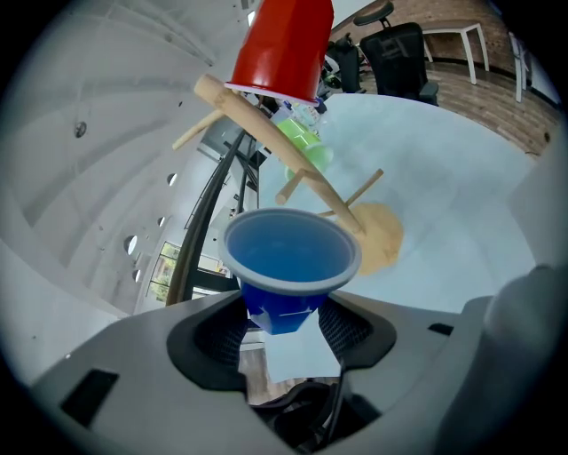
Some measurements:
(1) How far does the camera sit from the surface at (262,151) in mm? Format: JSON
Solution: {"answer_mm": 1722}
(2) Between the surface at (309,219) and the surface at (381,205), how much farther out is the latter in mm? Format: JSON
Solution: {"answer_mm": 170}
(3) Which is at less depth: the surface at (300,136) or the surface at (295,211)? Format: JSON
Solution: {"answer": "surface at (295,211)"}
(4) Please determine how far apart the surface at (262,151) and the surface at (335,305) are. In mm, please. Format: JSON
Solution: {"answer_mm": 1985}
